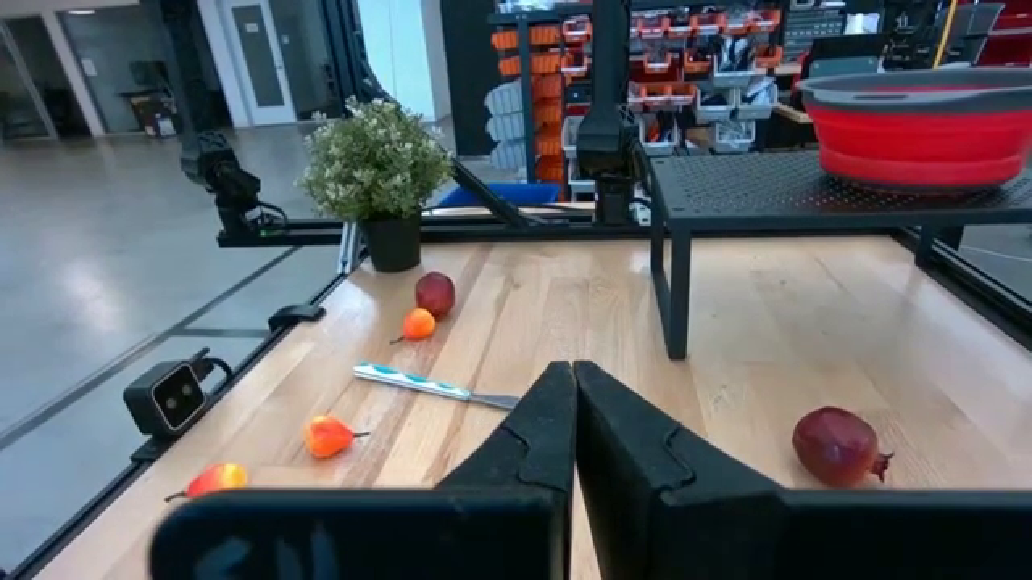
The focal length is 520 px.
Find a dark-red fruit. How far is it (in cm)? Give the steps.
Position in the image: (832, 437)
Edge pixels: (815, 476), (867, 424)
Size in the image = √((867 − 815)² + (476 − 424)²) = 74 px
Real size ≈ 4.6 cm
Depth = focal length × real size / size in the image = 520 × 4.6 / 74 = 32.3 cm
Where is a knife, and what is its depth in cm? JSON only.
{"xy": [371, 371], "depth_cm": 47.6}
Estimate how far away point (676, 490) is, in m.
0.056
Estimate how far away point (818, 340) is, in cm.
48.0
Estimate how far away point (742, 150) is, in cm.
224.2
